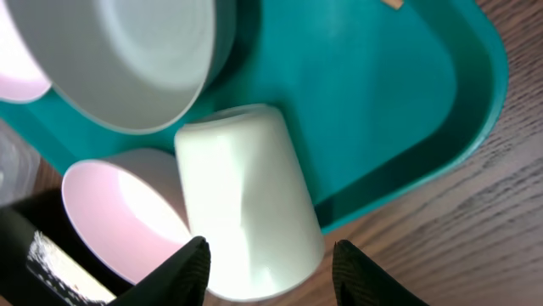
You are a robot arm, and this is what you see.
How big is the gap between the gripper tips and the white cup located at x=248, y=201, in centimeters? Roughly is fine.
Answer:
4 centimetres.
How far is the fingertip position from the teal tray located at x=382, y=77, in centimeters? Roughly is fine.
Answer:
10 centimetres.
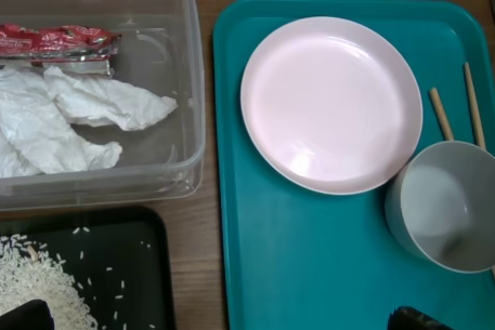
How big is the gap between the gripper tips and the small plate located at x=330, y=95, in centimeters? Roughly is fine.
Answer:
33 centimetres.
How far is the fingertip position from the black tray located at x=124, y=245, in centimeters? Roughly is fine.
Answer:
25 centimetres.
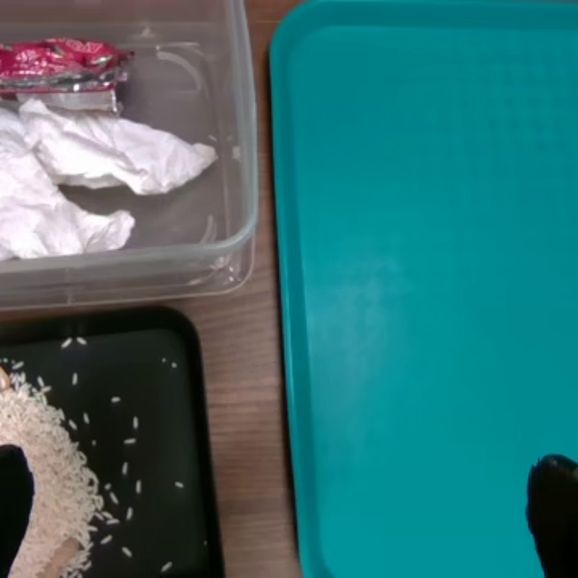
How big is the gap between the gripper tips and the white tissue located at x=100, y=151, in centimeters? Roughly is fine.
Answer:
25 centimetres.
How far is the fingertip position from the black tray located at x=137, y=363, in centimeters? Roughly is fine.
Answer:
25 centimetres.
